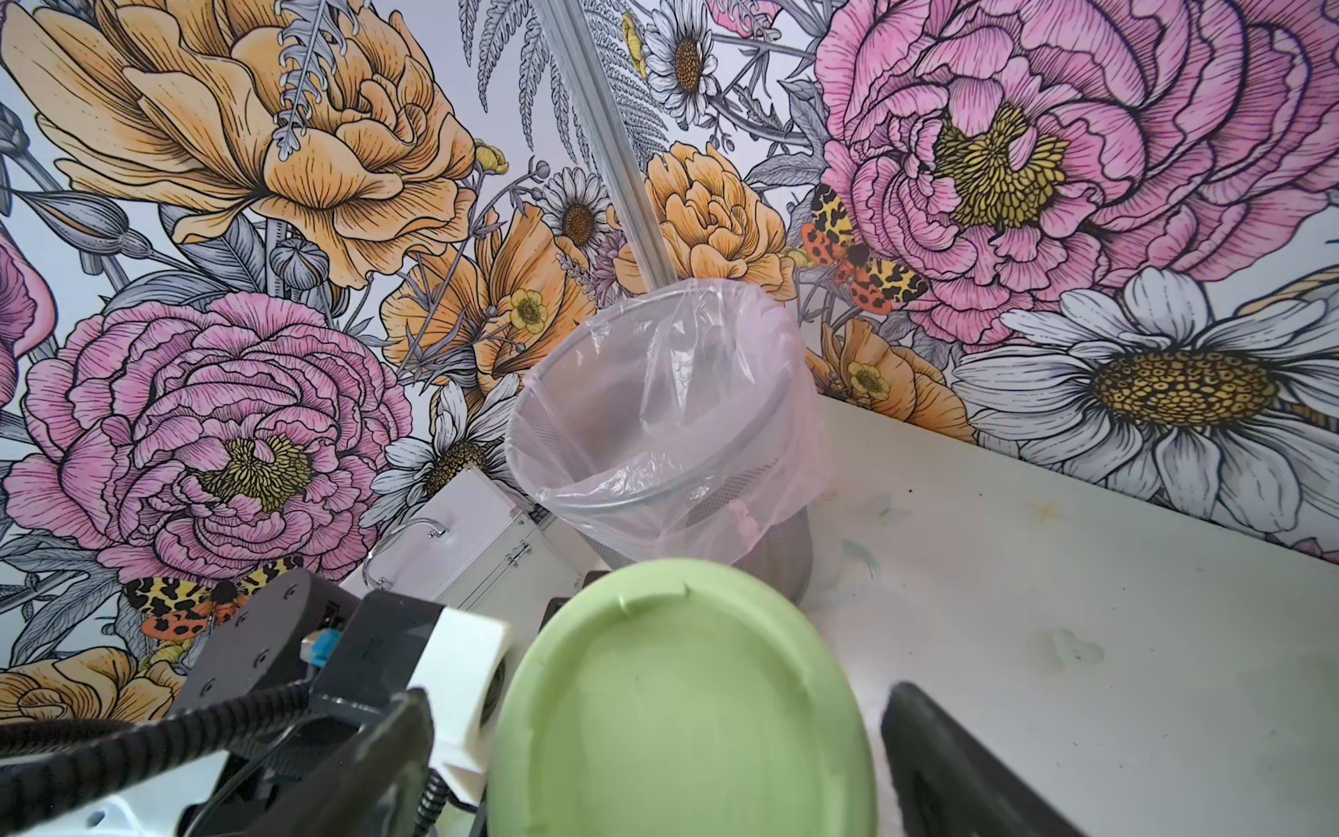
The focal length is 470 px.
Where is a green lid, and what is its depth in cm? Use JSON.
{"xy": [681, 722], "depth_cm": 10.8}
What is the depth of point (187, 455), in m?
0.488
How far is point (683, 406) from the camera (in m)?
0.485
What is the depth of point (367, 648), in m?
0.126
